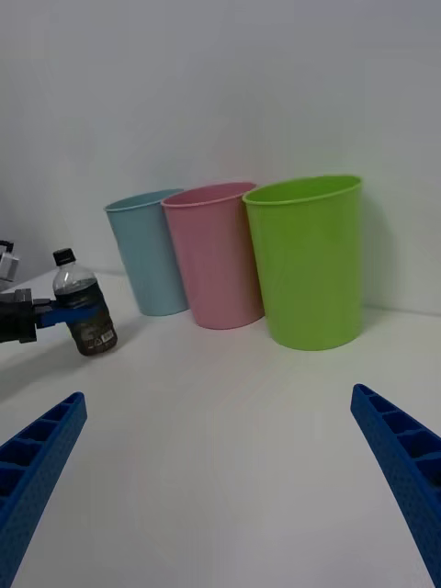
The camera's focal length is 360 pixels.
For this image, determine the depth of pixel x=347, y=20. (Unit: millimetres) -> Approximately 417 millimetres.
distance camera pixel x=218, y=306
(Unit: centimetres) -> Approximately 59.0 centimetres.
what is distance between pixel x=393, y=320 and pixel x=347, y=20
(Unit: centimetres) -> Approximately 39.2 centimetres.
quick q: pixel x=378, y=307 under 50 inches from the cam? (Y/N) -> Y.
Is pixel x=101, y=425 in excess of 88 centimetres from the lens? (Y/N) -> N.
